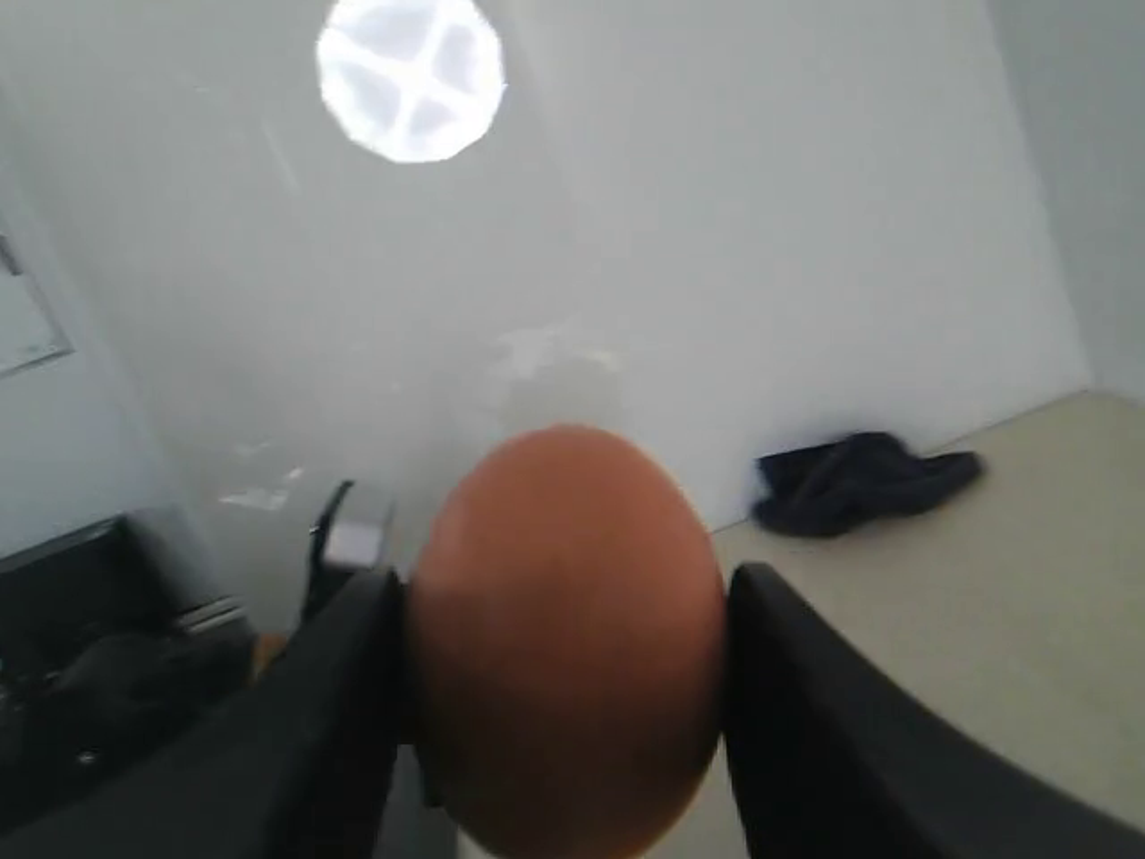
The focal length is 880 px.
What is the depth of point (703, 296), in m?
0.83
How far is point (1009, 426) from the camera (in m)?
0.92
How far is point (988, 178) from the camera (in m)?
0.86
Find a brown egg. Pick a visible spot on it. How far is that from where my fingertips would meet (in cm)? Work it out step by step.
Where the fingertips would meet: pixel (566, 626), depth: about 12.0 cm
Brown egg: pixel (566, 589), depth: about 10.5 cm
Ahead = object depth - fingertip depth = 10.5 - 12.0 = -1.5 cm
Right of the fingertips: about 0.0 cm
Down from the fingertips: about -0.8 cm
Total distance = sqrt(ahead^2 + right^2 + down^2) = sqrt((-1.5)^2 + 0.0^2 + (-0.8)^2) = 1.7 cm
